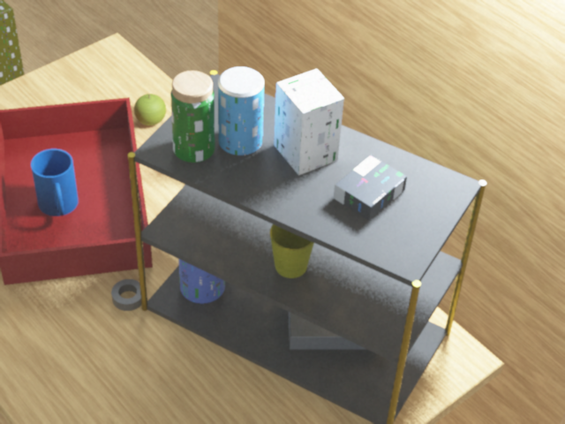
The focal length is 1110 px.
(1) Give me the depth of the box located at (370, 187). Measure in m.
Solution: 1.58
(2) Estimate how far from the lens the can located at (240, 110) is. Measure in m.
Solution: 1.58
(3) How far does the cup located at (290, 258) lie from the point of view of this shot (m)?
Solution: 1.68
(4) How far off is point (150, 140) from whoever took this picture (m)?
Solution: 1.67
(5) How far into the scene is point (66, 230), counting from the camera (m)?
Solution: 2.03
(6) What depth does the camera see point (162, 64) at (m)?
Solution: 3.83
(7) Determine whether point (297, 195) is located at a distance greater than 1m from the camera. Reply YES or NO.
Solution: YES
